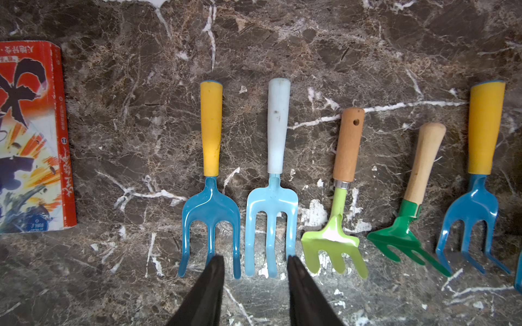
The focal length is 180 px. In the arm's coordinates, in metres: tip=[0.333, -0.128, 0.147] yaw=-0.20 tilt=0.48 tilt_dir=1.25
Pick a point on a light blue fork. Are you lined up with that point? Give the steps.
Light blue fork: pixel (272, 199)
Where the gripper would land: (248, 207)
Gap right in the image ≈ 0.030 m
Gap up in the image ≈ 0.009 m
Image right, in the arm's axes = (cos(yaw), sin(yaw)) = (cos(-0.20), sin(-0.20)) = (0.980, -0.199)
Image up, in the arm's axes = (-sin(yaw), cos(yaw)) = (0.199, 0.980)
Move = gap right × image right + gap up × image up = 0.030 × (0.980, -0.199) + 0.009 × (0.199, 0.980) = (0.031, 0.003) m
New position = tip + move = (0.333, -0.128) + (0.031, 0.003) = (0.364, -0.125) m
Distance to move = √(0.031² + 0.003²) = 0.031 m
Lined up (within 0.02 m)? 0.031 ≥ 0.02, so no
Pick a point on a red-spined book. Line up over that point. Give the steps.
Red-spined book: pixel (44, 205)
Where the gripper would land: (248, 207)
Gap right in the image ≈ -0.236 m
Gap up in the image ≈ 0.004 m
Image right, in the arm's axes = (cos(yaw), sin(yaw)) = (cos(-0.20), sin(-0.20)) = (0.980, -0.199)
Image up, in the arm's axes = (-sin(yaw), cos(yaw)) = (0.199, 0.980)
Move = gap right × image right + gap up × image up = -0.236 × (0.980, -0.199) + 0.004 × (0.199, 0.980) = (-0.230, 0.051) m
New position = tip + move = (0.333, -0.128) + (-0.230, 0.051) = (0.103, -0.077) m
Distance to move = √((-0.230)² + 0.051²) = 0.236 m
Lined up before the move (within 0.02 m)? 0.236 ≥ 0.02, so no
